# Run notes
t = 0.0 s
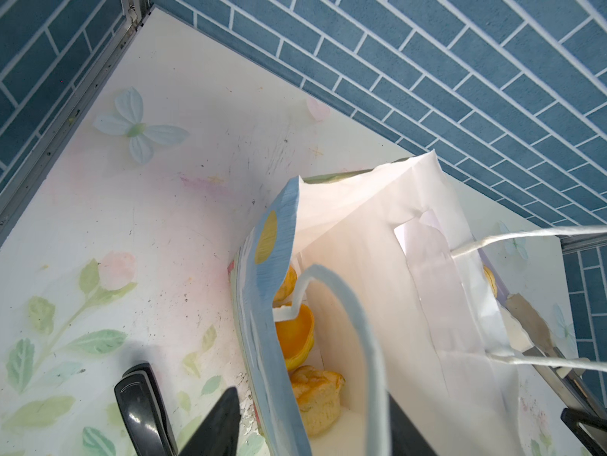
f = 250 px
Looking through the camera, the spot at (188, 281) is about 34.3 cm away.
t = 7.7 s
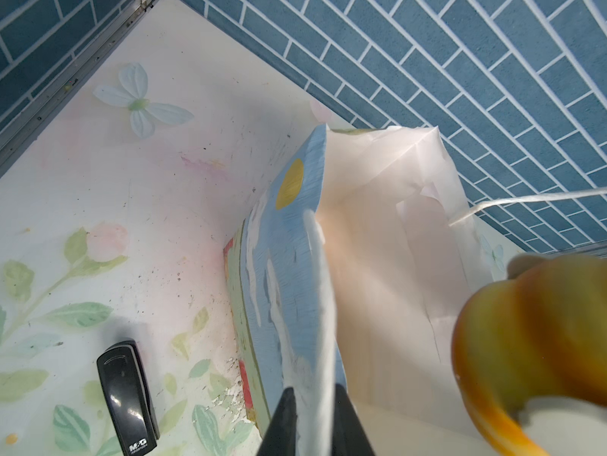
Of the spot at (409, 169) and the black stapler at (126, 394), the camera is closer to the spot at (409, 169).
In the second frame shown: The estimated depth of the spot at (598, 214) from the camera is 63.0 cm.
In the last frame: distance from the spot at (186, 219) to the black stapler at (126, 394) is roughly 20.0 cm
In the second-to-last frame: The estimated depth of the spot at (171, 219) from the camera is 36.2 cm.
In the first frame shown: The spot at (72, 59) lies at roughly 38.4 cm from the camera.
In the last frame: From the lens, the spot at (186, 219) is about 36.0 cm away.
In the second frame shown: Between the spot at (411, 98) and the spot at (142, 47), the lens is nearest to the spot at (142, 47).
